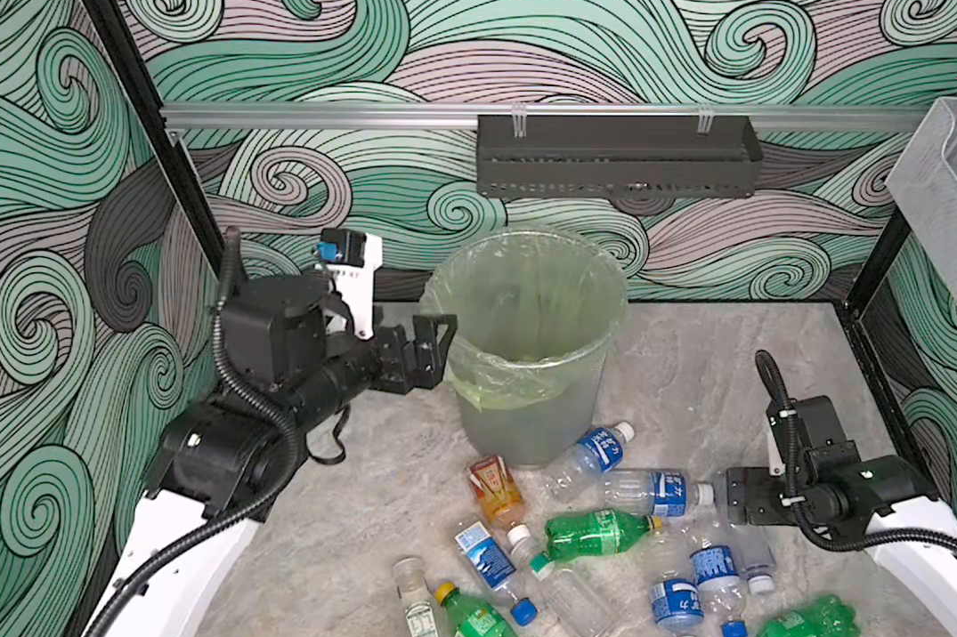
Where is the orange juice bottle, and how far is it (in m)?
(489, 477), 0.934 m
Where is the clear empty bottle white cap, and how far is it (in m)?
(575, 610), 0.865 m
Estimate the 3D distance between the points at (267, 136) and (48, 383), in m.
0.48
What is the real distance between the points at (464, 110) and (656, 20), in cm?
29.6
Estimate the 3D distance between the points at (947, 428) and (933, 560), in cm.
64.0
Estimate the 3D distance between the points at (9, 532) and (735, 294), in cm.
117.5
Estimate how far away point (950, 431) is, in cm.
101.9
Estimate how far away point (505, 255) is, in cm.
94.0
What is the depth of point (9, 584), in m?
0.72
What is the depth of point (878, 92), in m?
0.96
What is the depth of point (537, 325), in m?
1.06
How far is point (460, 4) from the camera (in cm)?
86.7
